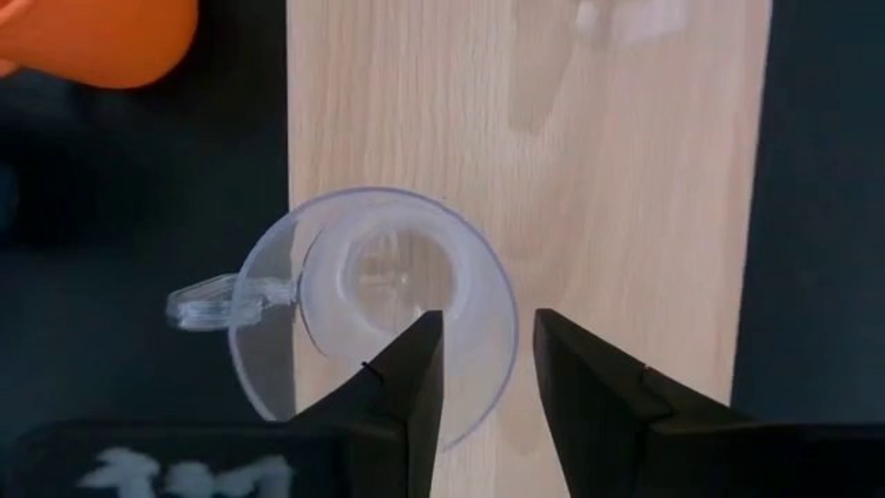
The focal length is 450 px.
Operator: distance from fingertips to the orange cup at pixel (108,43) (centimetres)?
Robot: 18.9
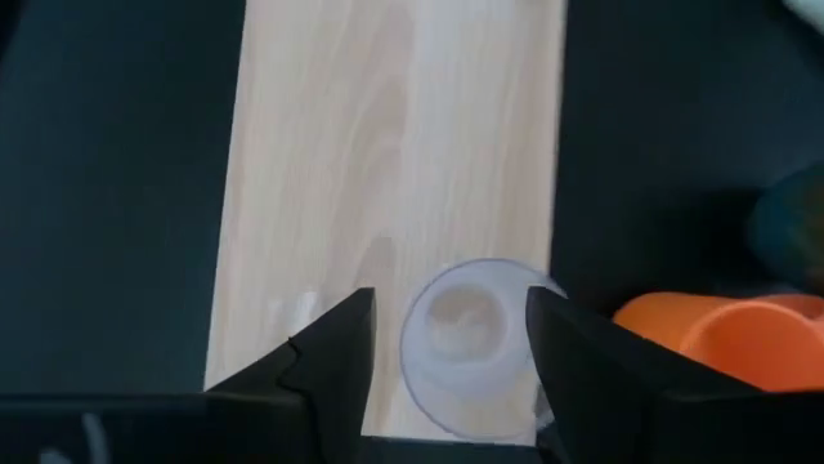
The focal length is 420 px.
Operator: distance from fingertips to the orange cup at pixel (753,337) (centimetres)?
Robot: 23.1
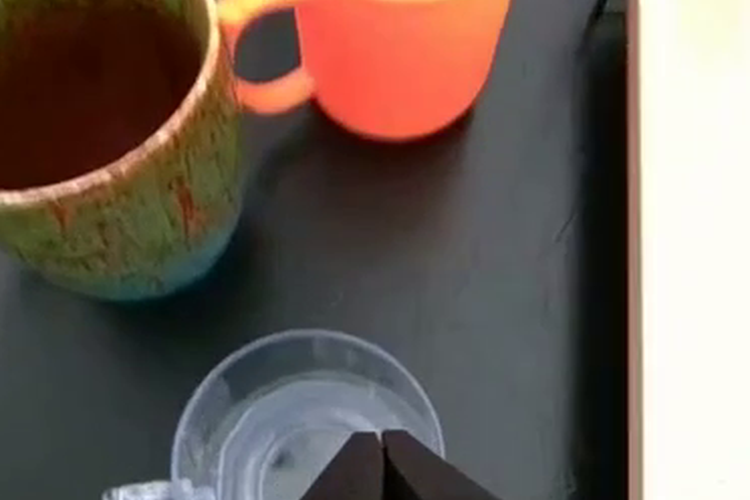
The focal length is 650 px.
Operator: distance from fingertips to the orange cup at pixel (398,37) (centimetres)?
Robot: 17.1
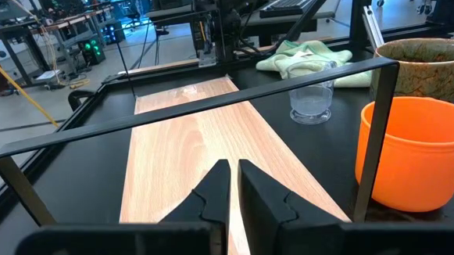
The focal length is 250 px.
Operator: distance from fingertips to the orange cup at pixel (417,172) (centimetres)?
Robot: 19.9
